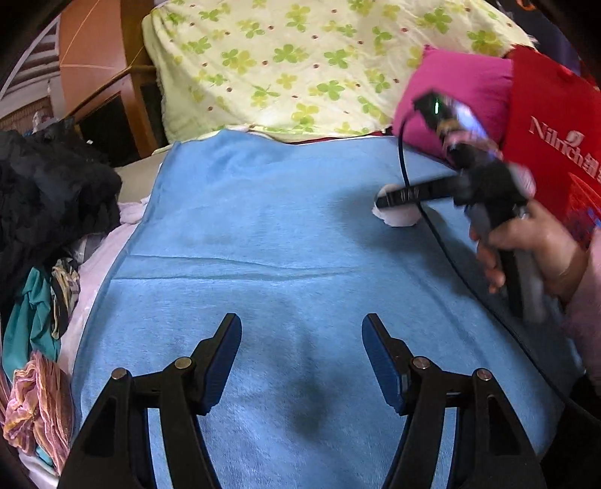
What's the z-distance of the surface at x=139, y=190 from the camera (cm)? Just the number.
49.5
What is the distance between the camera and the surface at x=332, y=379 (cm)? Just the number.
16.2
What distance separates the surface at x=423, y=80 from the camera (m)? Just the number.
0.410
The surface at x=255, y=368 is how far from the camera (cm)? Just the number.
17.6
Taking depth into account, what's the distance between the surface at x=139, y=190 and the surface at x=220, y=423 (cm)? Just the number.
60.2
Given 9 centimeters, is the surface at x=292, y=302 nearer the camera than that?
No
